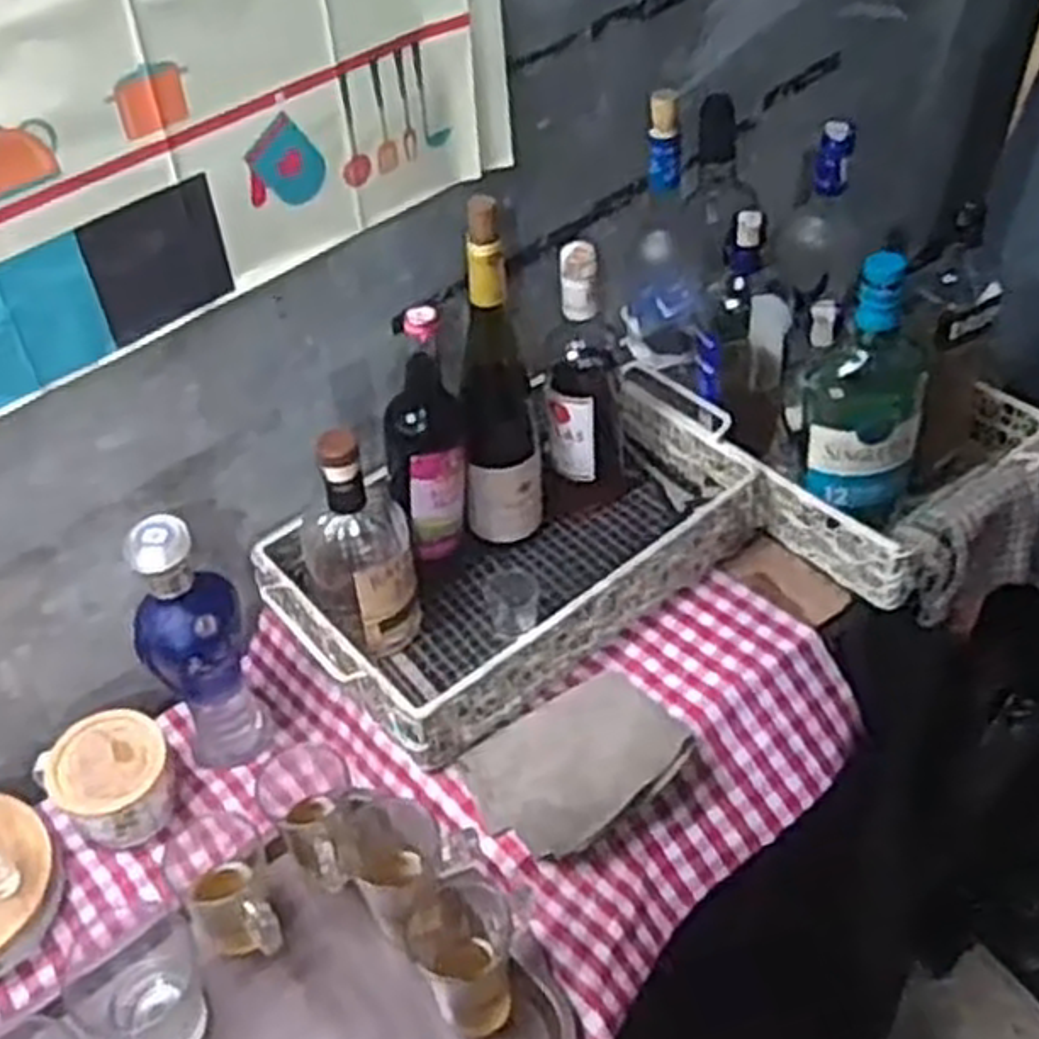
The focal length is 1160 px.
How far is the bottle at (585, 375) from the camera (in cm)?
108.0
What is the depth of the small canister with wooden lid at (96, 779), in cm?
98.5
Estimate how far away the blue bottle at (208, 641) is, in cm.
96.8
